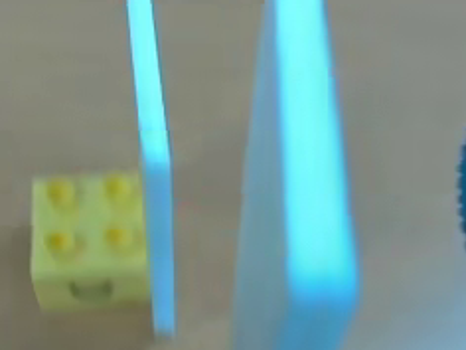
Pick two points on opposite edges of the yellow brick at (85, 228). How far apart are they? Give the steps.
Physical span ≈ 3.7 cm
Edges: (81, 174), (92, 308)
Apparent span = sqrt((92 - 81)^2 + (308 - 174)^2) = 134 px
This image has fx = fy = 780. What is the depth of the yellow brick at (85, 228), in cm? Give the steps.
Depth = focal length * physical span / apparent span = 780 * 3.7 / 134 = 21.5 cm
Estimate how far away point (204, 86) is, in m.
0.27
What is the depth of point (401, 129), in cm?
26.1
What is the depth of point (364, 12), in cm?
29.8
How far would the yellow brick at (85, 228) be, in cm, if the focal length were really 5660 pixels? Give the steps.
Depth = focal length * physical span / apparent span = 5660 * 3.7 / 134 = 156.3 cm
